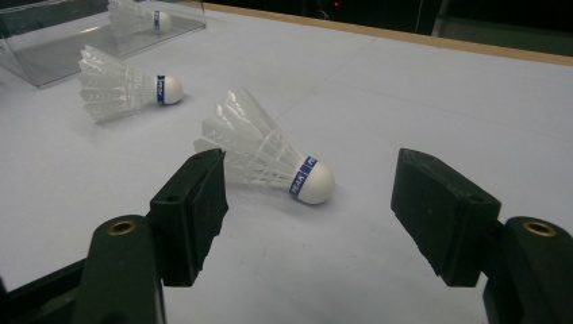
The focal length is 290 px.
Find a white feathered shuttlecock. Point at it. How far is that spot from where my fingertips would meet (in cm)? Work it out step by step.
Where the fingertips would meet: pixel (309, 179), depth ≈ 11.2 cm
White feathered shuttlecock: pixel (134, 18), depth ≈ 36.3 cm
Ahead = object depth - fingertip depth = 36.3 - 11.2 = 25.1 cm
Right of the fingertips ≈ -19.7 cm
Down from the fingertips ≈ -18.5 cm
Total distance = √(ahead² + right² + down²) = √(25.1² + (-19.7)² + (-18.5)²) = 36.9 cm
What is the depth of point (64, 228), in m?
0.17
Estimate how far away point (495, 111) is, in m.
0.25
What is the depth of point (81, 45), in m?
0.33
